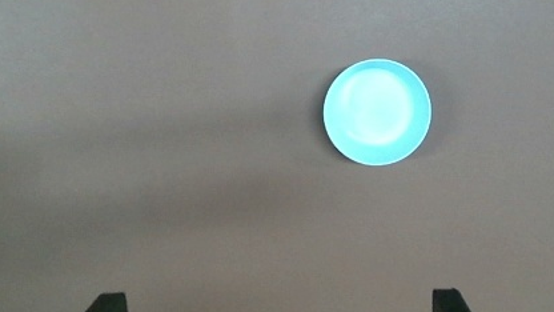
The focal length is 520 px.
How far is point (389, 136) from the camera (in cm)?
60.6
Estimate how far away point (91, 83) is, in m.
0.620
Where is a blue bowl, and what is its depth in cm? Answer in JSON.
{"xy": [377, 111], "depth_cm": 60.5}
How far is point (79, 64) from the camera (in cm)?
61.7
